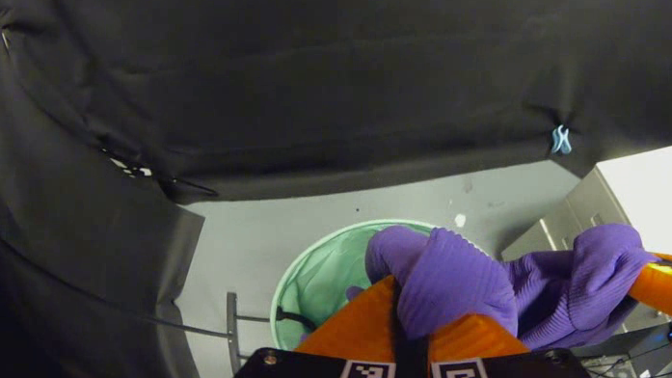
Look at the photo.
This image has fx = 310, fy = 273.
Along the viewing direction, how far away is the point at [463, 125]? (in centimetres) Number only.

79.0

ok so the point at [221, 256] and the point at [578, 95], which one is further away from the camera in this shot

point at [221, 256]

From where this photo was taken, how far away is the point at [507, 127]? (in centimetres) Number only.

79.7

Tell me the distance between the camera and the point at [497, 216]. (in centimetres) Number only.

94.1

